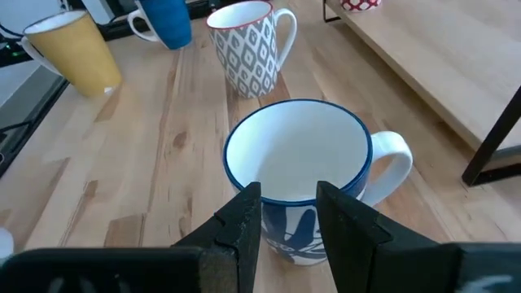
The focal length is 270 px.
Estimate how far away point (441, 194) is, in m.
0.23
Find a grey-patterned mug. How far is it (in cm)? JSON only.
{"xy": [247, 73], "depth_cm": 33.9}
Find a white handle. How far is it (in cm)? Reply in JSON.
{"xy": [389, 145], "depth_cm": 15.2}
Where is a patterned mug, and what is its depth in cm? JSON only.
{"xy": [301, 143], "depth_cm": 18.7}
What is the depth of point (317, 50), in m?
0.44
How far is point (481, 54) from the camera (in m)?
0.28
